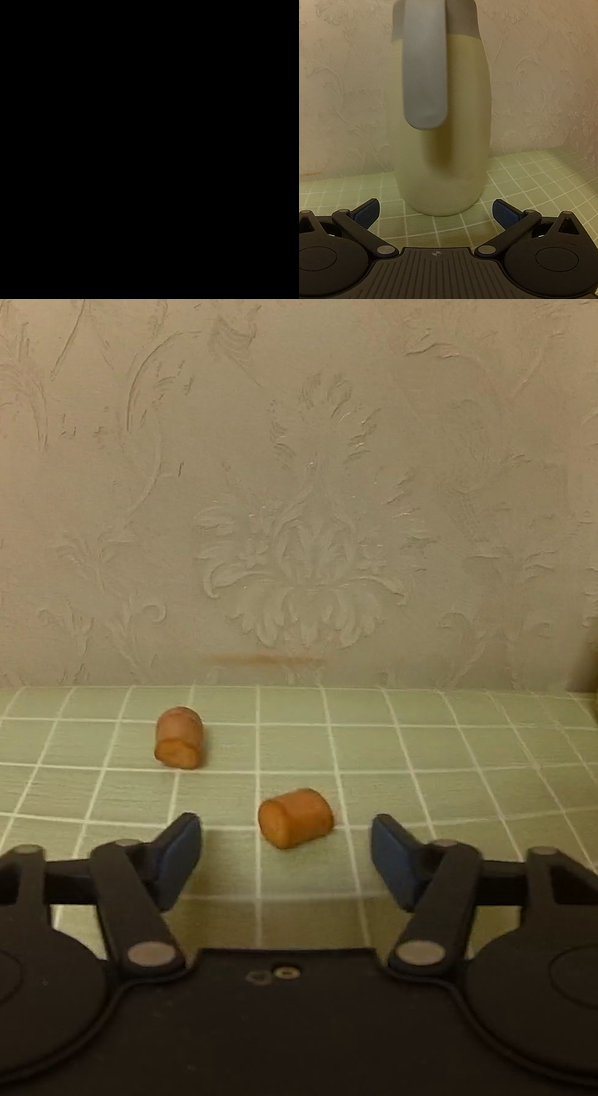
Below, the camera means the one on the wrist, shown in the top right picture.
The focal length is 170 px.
Operator: how far away is the cream jug at (443, 161) from the camera in this shot
1. 56.5 centimetres
2. 31.1 centimetres
3. 102.7 centimetres
4. 17.1 centimetres
Robot: 4
Operator: how far away is pixel (479, 21) from the camera in this shot
1. 23.9 centimetres
2. 14.3 centimetres
Robot: 1
Operator: how far away is pixel (443, 144) from the camera in this shot
1. 16.3 centimetres
2. 9.1 centimetres
Robot: 1
Operator: how far away is pixel (519, 232) from the camera in this shot
1. 6.8 centimetres
2. 0.7 centimetres
3. 3.2 centimetres
4. 1.5 centimetres
Robot: 1
Operator: how far away is pixel (435, 245) from the camera in this shot
1. 9.2 centimetres
2. 18.2 centimetres
3. 4.7 centimetres
Robot: 2
Operator: how far away is pixel (528, 168) from the camera in this shot
1. 31.7 centimetres
2. 49.7 centimetres
3. 12.9 centimetres
4. 20.2 centimetres
Robot: 1
